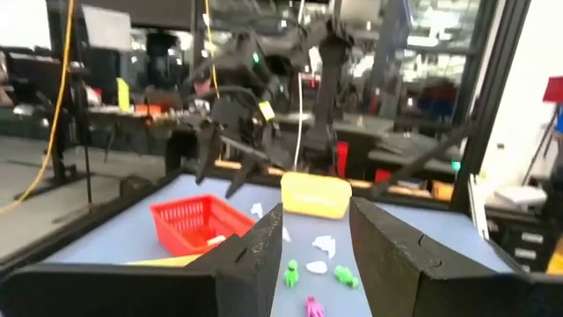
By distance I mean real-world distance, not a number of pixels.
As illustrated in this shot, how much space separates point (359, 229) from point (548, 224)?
88.3cm

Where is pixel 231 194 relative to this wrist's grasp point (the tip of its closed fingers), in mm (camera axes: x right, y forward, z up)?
(-90, 324, -30)

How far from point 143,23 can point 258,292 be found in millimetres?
4014

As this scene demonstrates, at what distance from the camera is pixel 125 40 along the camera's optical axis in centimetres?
289.0

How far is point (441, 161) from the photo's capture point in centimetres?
100.9

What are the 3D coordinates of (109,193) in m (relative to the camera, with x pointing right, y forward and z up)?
(-1.569, 2.543, -0.285)

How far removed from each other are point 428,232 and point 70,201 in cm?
268.8

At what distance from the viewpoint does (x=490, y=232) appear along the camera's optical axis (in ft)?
2.400

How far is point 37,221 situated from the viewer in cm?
197.3

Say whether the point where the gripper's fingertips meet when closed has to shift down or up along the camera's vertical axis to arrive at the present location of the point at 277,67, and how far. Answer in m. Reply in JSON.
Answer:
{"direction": "up", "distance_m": 0.174}

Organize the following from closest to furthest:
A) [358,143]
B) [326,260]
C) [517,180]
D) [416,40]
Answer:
[326,260]
[358,143]
[517,180]
[416,40]

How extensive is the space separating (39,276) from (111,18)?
137.09 inches

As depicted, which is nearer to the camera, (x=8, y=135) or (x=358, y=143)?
(x=358, y=143)

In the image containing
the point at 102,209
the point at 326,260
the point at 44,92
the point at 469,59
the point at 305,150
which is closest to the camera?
the point at 326,260

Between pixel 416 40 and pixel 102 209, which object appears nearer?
pixel 102 209

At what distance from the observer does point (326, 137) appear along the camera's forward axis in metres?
0.713

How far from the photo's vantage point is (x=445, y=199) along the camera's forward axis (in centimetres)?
76.9

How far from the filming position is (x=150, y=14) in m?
3.314

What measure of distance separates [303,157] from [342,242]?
28.7 cm

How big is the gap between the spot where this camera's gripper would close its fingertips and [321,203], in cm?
50.3

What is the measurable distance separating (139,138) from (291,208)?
349.0 cm

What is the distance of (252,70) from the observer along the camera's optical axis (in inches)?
16.15

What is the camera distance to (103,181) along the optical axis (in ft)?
9.167

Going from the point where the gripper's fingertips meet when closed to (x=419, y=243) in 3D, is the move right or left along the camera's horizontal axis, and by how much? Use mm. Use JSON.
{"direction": "right", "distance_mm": 22}

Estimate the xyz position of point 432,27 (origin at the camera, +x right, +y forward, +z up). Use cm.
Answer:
(157.8, 300.5, 142.3)

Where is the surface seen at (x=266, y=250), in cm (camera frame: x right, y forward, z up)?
(-0.4, 6.8, -2.1)
